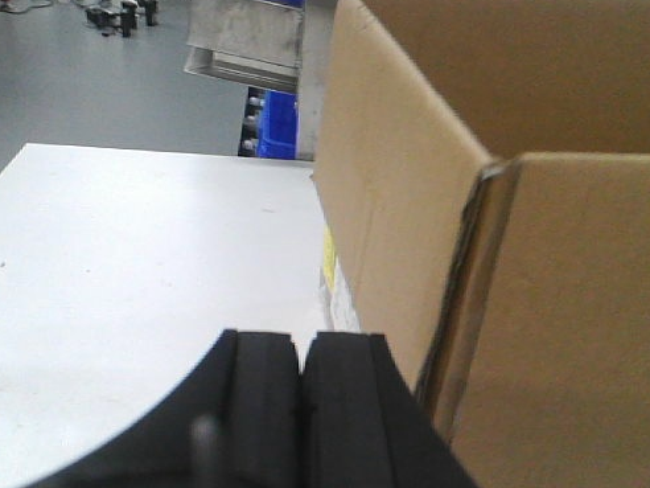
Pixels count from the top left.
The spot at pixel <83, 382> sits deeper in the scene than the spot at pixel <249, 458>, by thirty-seven centimetres.
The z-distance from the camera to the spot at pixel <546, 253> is twenty-one centimetres.
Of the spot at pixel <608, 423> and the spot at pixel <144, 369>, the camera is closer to the spot at pixel <608, 423>.
